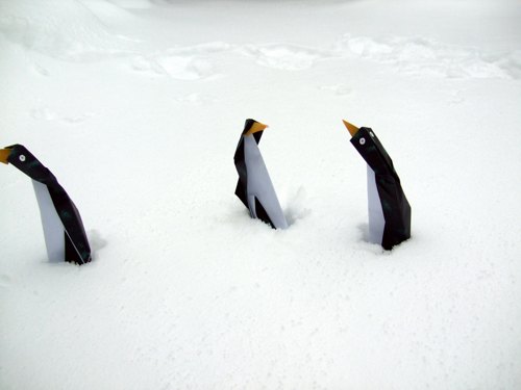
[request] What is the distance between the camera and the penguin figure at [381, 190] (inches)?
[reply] 25.5 inches
